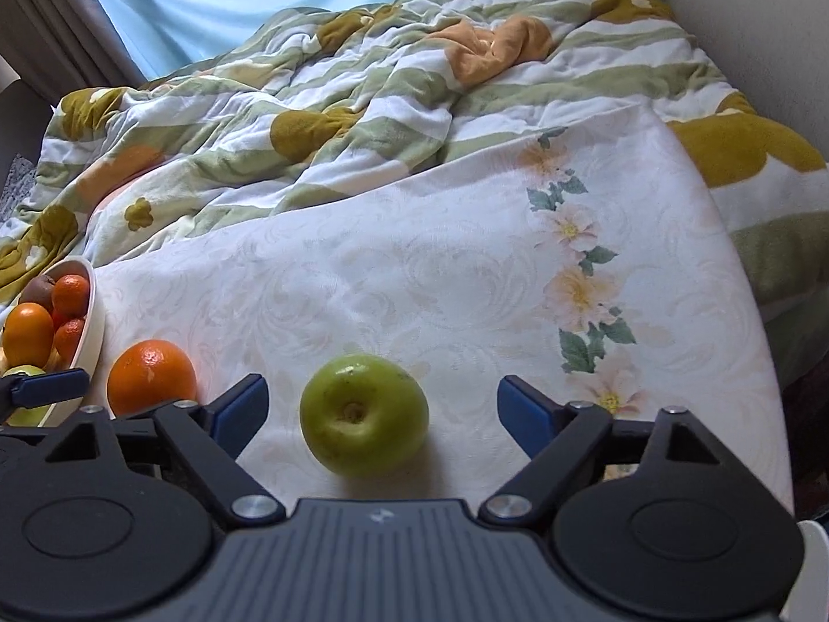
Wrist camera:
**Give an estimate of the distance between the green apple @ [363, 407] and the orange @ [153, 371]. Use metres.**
0.123

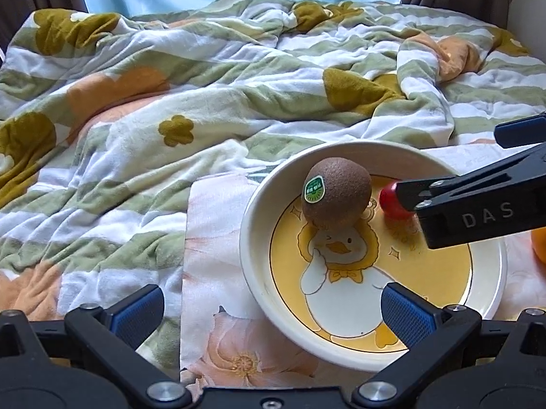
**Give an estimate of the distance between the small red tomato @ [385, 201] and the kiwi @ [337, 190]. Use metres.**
0.044

